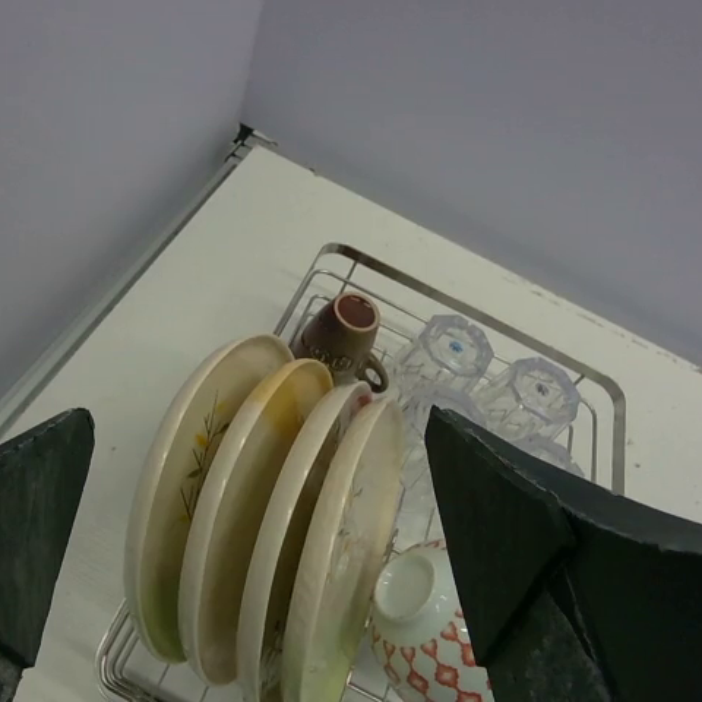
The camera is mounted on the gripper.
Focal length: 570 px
Camera depth of the brown mug at (340, 337) relative to the round cream plate at (268, 591): farther.
Since the brown mug at (340, 337) won't move, the dish rack at (132, 676) must go to the right in the image to meet it.
In camera directions, the dish rack at (132, 676) must be moved to the round cream plate at (268, 591) by 9.5 centimetres to the right, 10.6 centimetres up and 11.5 centimetres back.
